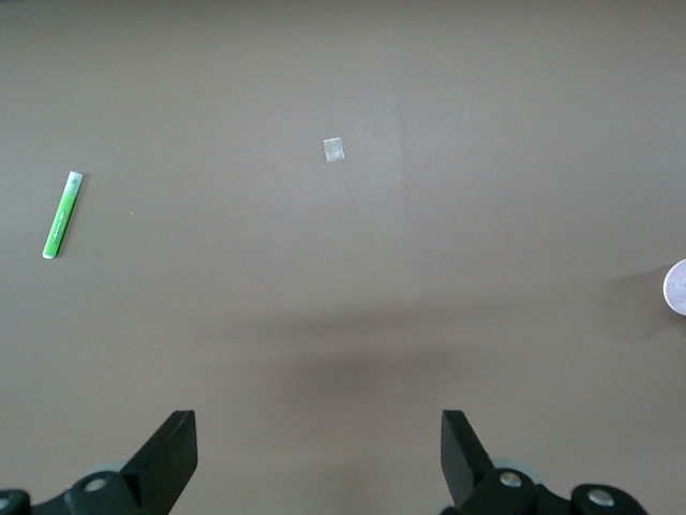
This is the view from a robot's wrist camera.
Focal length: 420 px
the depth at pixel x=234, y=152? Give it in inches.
Around 22.1 inches

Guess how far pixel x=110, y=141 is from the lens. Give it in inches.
Around 22.3 inches

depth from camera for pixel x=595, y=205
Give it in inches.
Around 21.4 inches

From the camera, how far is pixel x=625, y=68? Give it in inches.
Around 20.4 inches

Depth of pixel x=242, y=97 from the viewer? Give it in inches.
Around 21.7 inches

